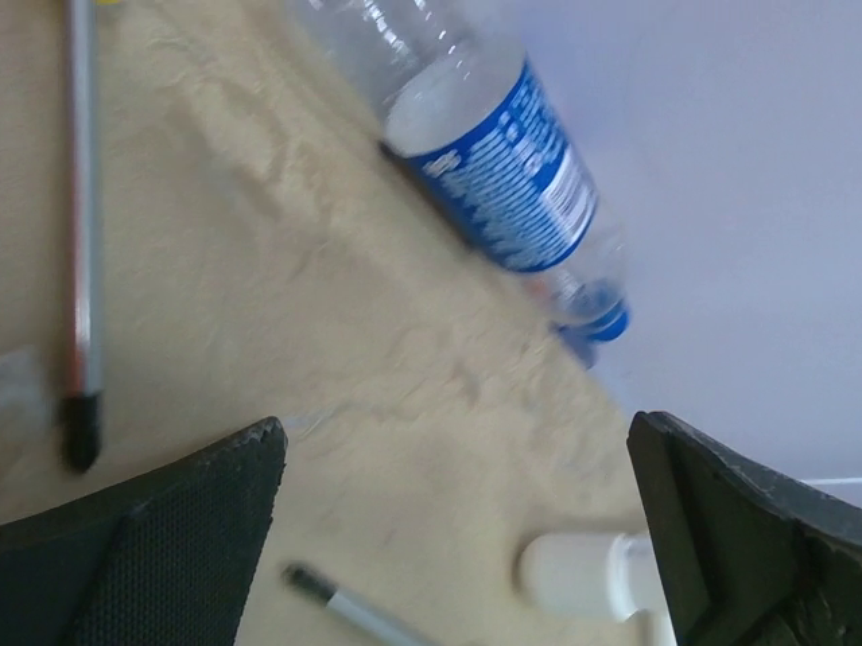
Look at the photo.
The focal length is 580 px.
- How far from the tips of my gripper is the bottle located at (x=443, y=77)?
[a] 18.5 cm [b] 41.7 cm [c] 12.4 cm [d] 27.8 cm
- [c]
